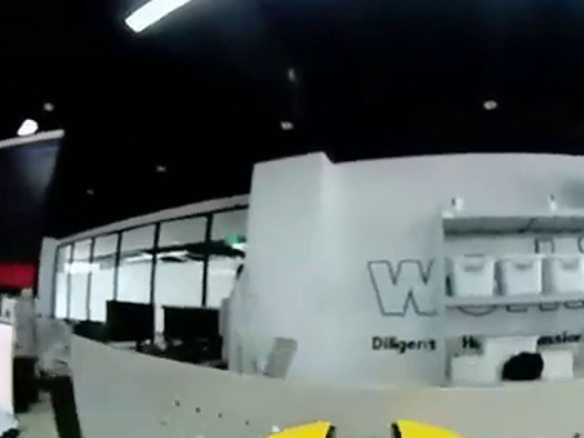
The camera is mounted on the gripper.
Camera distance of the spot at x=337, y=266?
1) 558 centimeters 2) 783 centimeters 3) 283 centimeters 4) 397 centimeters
3)
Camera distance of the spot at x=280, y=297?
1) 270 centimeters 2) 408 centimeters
1)
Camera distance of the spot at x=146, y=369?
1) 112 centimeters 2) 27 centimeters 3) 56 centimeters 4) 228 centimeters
2)
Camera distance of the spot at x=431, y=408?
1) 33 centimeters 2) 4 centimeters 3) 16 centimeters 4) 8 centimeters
3)
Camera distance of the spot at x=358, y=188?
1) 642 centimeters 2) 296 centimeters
2)
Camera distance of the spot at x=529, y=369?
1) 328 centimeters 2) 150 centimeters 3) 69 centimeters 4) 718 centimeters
2)
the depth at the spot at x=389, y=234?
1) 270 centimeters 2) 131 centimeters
1)
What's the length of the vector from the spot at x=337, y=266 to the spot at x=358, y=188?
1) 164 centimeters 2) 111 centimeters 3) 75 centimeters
3)
